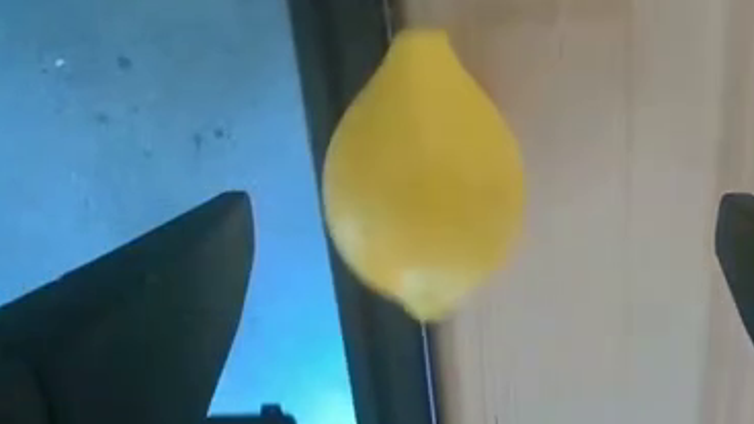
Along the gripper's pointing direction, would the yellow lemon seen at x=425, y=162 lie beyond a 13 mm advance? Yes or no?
Yes
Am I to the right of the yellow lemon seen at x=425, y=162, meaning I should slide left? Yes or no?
Yes
